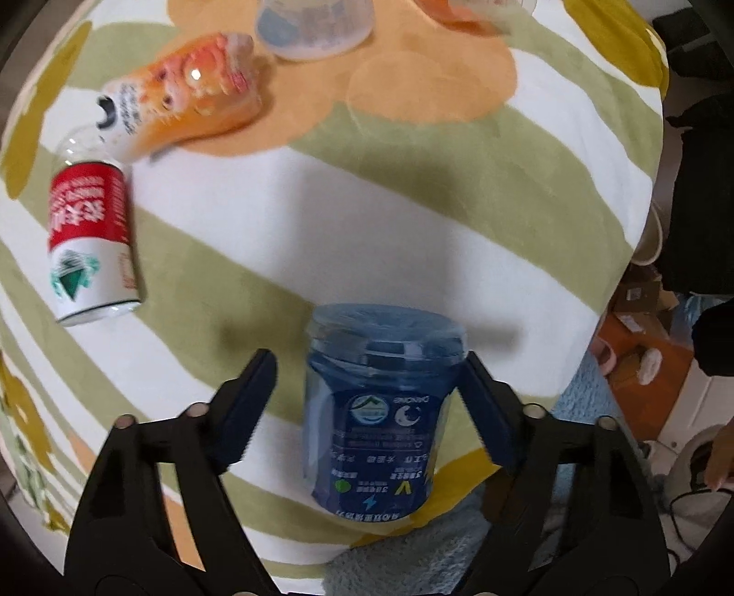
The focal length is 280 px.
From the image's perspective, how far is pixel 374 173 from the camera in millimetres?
121

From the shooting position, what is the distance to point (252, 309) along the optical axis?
13.8 cm

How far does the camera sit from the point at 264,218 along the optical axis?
0.426 feet

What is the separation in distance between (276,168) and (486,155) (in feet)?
0.333

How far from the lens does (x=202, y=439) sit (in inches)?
2.48

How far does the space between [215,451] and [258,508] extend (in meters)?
0.170

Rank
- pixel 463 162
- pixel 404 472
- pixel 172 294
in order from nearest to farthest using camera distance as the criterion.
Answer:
1. pixel 404 472
2. pixel 463 162
3. pixel 172 294

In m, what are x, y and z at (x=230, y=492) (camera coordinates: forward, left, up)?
(0.164, 0.106, -0.155)

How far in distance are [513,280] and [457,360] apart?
5.8 cm

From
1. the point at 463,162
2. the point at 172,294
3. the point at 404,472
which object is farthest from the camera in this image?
the point at 172,294

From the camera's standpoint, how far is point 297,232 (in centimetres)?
13.0

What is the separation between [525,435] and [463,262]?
3.28 inches

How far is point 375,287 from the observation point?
0.132 meters

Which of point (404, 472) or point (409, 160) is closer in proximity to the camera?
point (404, 472)

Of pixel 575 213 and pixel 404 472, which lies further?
pixel 575 213

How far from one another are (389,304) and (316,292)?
0.116 feet

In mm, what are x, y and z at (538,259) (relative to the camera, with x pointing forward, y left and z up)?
(123, -89, 19)

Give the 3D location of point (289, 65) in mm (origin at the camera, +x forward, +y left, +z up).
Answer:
(110, 40, 125)

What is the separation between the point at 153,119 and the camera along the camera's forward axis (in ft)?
0.284

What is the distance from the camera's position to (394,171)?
0.120 m

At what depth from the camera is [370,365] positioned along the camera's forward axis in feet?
0.298

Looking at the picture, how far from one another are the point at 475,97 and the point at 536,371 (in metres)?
0.158

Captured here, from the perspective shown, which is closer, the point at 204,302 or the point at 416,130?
the point at 416,130
